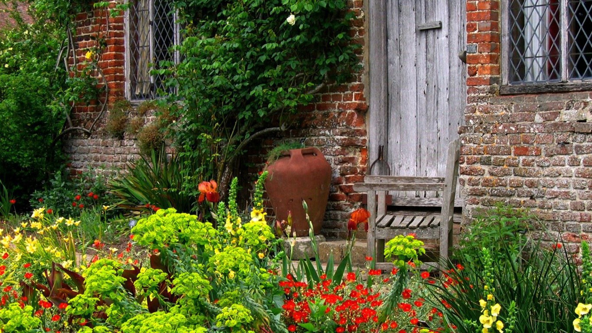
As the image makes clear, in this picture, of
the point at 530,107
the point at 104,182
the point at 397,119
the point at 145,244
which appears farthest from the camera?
the point at 104,182

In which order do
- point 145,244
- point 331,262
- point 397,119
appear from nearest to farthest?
point 145,244, point 331,262, point 397,119

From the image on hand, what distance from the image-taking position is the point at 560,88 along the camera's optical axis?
6.12 meters

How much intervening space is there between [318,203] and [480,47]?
2.05 meters

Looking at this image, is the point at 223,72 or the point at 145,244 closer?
the point at 145,244

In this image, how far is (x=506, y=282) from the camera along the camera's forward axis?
3.54 m

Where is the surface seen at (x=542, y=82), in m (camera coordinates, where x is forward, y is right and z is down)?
(6.30, 1.98, -0.68)

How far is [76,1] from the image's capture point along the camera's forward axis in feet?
32.0

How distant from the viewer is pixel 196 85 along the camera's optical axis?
7973 millimetres

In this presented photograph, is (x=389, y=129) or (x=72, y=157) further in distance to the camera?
(x=72, y=157)

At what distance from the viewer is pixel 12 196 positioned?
994cm

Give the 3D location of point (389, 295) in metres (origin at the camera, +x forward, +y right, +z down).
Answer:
(3.82, 0.46, 0.62)

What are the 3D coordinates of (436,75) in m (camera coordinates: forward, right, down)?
(7.23, 1.30, -0.84)

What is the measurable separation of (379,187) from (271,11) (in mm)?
2233

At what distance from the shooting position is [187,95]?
799 centimetres

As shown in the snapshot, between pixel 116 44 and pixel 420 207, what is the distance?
446cm

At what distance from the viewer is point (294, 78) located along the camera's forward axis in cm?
772

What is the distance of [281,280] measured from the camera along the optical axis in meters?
4.03

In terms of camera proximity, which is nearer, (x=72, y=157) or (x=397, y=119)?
(x=397, y=119)

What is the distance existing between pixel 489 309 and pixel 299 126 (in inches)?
185

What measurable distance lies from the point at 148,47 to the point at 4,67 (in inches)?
104

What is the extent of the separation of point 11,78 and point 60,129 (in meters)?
0.86

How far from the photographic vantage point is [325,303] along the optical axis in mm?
3789
